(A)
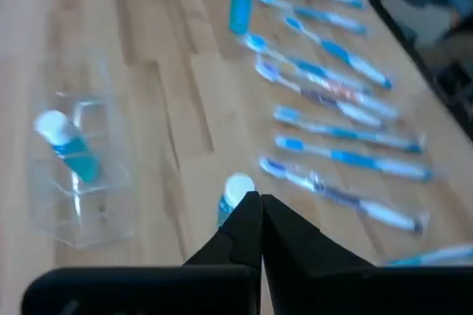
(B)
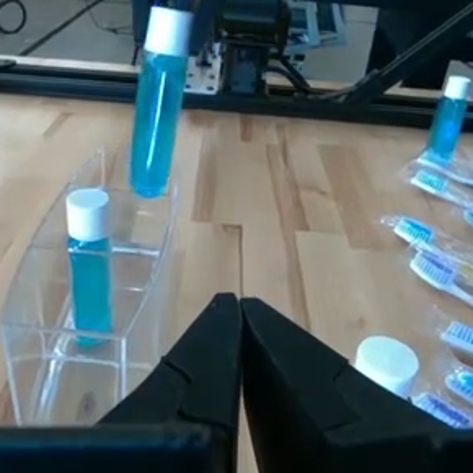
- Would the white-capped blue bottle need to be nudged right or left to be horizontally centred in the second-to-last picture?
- right
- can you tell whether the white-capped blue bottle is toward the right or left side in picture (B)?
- left
